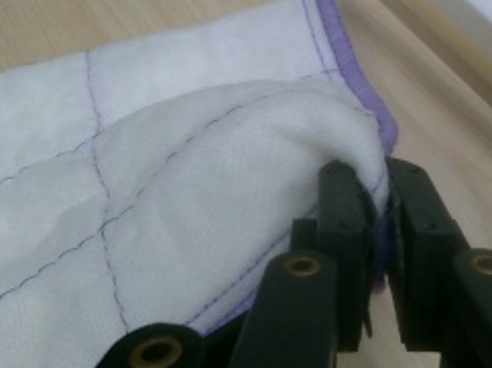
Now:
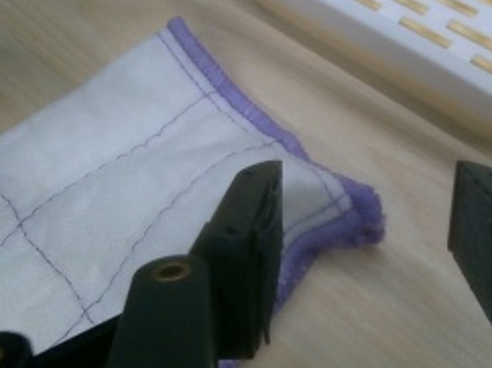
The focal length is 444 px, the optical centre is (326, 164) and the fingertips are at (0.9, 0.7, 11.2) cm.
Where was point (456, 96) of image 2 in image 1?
out of view
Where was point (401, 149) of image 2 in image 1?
[487, 158]
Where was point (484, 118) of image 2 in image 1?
out of view
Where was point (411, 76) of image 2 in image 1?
out of view
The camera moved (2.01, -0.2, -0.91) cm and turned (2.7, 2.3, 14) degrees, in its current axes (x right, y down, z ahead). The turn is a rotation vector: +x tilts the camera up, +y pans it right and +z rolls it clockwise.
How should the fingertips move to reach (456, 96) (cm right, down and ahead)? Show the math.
Match in image 1: out of view, so can't triangulate
Estimated depth ~ 15.2 cm
Right of the camera = (x - centre x) * depth / focal length = (456 - 326) * 15.2 / 444 = 4.5 cm
Down from the camera = (y - centre y) * depth / focal length = (96 - 164) * 15.2 / 444 = -2.3 cm
Offset = (right, down, depth) - fingertips = (4.5, -2.3, 15.2) - (0.9, 0.7, 11.2) = (3.6, -3.0, 4.0) cm
Between the fingers? no
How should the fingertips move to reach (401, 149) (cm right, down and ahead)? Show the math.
Match in image 1: (487, 158)
Lens distortion: small
Corrected for the turn = (487, 158) rotated by (-2.7, -2.3, -14) degrees = (463, 143)
Parallax in x = 463 - 401 = 62 px
Pixels from centre = 463 - 326 = 137 px
Depth = (focal length * move right - pixels from centre * move ahead) / parallax = (444 * 2.01 - 137 * (-0.91)) / 62 = (892.44 - (-124.67)) / 62 = 1017.11 / 62 = 16.4 cm
Right of the camera = (x - centre x) * depth / focal length = (401 - 326) * 16.4 / 444 = 2.8 cm
Down from the camera = (y - centre y) * depth / focal length = (149 - 164) * 16.4 / 444 = -0.6 cm
Offset = (right, down, depth) - fingertips = (2.8, -0.6, 16.4) - (0.9, 0.7, 11.2) = (1.9, -1.3, 5.2) cm
Between the fingers? no
